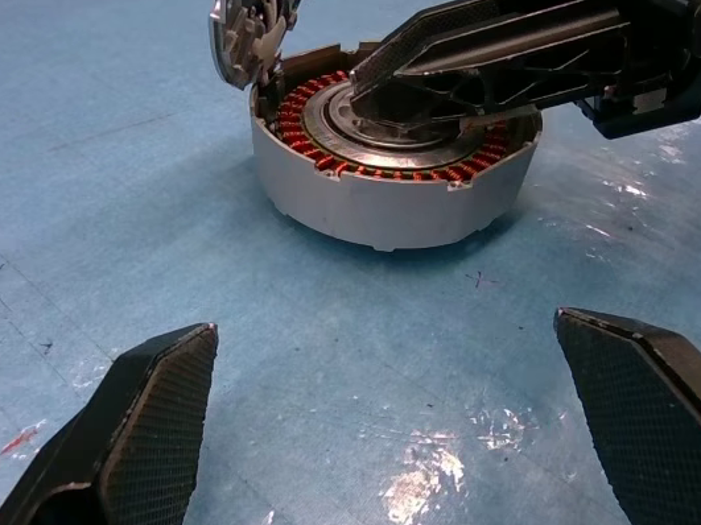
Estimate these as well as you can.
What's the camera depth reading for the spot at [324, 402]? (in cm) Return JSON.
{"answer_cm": 12.2}

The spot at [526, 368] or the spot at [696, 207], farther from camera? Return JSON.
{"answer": "spot at [696, 207]"}

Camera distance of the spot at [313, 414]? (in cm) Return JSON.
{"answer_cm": 12.0}

